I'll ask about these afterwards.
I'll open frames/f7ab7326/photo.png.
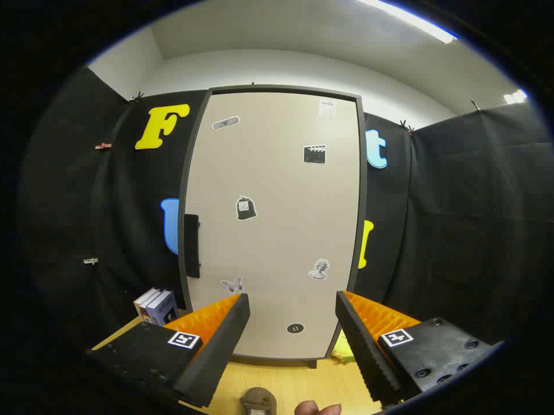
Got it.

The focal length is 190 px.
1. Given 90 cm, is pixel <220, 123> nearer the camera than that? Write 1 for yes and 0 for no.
1
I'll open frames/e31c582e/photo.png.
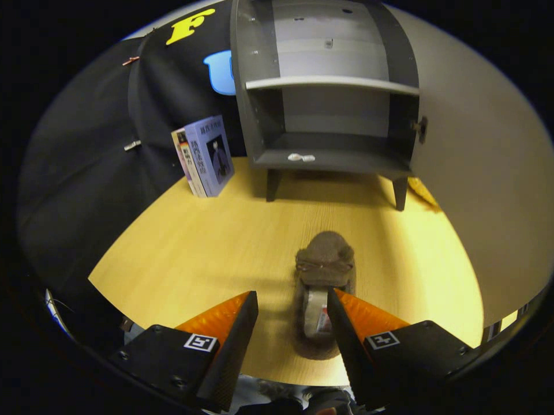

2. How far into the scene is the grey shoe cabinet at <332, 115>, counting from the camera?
~55.5 cm.
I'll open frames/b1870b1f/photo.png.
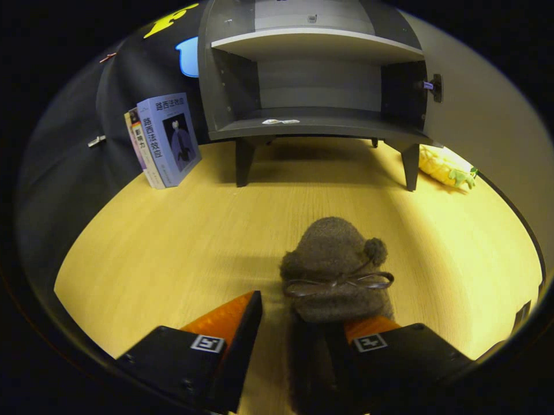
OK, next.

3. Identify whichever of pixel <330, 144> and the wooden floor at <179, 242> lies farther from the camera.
Pixel <330, 144>.
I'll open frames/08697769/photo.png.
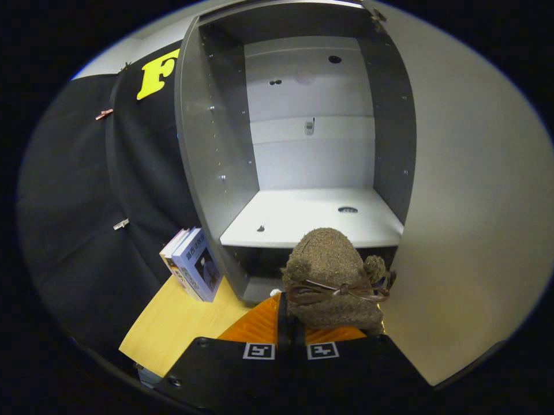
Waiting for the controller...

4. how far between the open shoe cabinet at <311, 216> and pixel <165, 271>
~94.9 cm.
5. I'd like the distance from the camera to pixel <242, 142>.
~44.7 cm.
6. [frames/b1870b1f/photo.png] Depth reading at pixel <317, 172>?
~40.2 cm.
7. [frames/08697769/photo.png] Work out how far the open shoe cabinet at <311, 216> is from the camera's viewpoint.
~37.6 cm.
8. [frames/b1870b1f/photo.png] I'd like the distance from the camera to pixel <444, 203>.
~25.7 cm.
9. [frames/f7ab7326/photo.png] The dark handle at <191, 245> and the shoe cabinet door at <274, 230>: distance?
~17.8 cm.
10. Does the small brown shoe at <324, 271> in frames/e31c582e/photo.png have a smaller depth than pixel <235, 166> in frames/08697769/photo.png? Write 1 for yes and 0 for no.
1
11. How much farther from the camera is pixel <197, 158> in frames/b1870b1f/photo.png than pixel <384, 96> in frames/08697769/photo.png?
22.2 cm.
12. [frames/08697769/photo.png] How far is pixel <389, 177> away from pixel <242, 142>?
~36.2 cm.
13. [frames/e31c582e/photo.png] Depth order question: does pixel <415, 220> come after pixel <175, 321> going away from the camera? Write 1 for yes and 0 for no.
1
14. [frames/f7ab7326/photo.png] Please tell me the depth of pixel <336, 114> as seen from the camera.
~35.6 cm.
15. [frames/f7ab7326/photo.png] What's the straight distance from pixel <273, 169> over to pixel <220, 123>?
~17.6 cm.
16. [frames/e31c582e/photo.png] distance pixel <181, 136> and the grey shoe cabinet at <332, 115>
~47.8 cm.
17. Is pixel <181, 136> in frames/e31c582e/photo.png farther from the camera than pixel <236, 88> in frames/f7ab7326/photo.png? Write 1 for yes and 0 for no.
1
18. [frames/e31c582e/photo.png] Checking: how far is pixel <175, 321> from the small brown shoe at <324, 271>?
~29.2 cm.
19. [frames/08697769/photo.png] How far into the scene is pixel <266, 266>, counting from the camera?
~50.8 cm.
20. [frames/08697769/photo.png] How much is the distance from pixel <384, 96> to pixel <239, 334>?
~48.1 cm.
